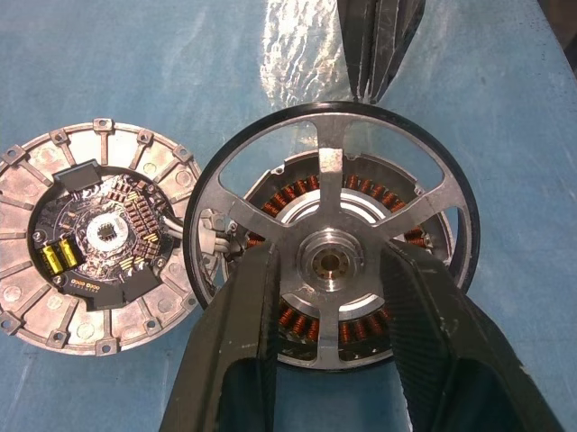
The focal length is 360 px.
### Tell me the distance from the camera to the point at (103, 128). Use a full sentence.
The point at (103, 128) is at a depth of 14 centimeters.

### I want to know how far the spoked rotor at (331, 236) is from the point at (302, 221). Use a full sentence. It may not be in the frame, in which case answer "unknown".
distance from the spoked rotor at (331, 236) to the point at (302, 221) is roughly 1 centimeter

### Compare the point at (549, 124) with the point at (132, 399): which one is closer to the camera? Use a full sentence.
Between the point at (549, 124) and the point at (132, 399), the one that comes first in depth is the point at (132, 399).

